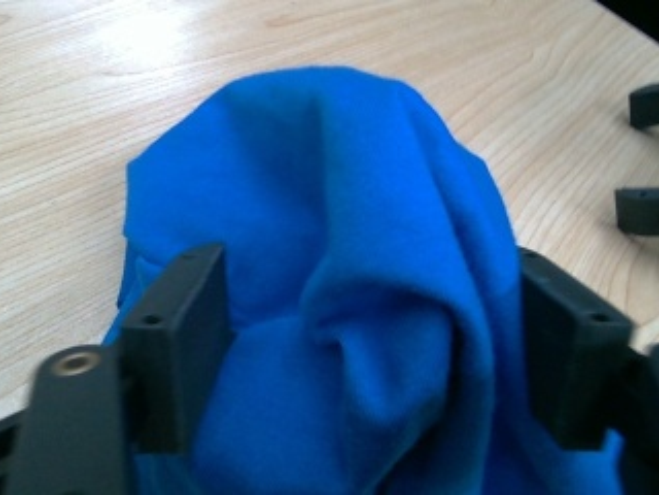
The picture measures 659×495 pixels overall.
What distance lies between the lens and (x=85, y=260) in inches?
5.59

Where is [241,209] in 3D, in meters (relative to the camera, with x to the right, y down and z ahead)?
(-0.020, -0.009, 0.100)

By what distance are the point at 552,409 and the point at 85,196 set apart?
153 mm

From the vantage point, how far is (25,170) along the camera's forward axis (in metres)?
0.152

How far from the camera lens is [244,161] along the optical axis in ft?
0.346

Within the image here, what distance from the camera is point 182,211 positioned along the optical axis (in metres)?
0.102

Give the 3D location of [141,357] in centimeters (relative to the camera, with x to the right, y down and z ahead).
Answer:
(-2.8, 1.6, 6.5)

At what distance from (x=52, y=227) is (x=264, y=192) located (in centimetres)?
8.5

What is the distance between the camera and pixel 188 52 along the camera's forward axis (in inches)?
8.12

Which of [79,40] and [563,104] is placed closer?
[79,40]

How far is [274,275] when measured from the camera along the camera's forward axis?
9.3cm

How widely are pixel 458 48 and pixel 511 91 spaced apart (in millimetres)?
42

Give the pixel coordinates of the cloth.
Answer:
(322,236)

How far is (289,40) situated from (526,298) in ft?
0.650

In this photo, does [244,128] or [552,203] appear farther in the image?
[552,203]

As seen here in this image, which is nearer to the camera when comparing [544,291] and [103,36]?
[544,291]

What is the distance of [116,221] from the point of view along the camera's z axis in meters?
0.152

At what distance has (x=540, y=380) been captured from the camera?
78 mm
